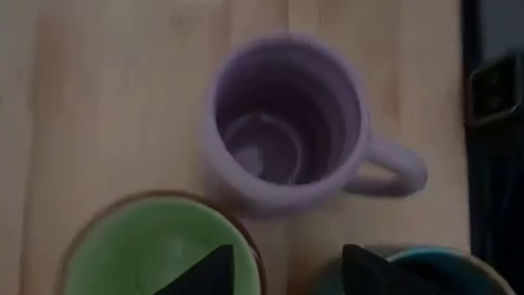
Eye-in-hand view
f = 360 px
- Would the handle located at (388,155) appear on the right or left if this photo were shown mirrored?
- Left.
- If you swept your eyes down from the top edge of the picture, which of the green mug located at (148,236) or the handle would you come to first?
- The handle.
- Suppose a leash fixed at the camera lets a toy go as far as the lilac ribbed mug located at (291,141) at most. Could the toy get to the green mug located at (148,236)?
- Yes.
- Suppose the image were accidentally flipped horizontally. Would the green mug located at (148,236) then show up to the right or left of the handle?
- Right.
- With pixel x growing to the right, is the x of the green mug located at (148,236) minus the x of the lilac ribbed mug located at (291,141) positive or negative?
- Negative.
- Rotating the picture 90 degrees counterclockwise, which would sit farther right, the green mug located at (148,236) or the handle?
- The green mug.
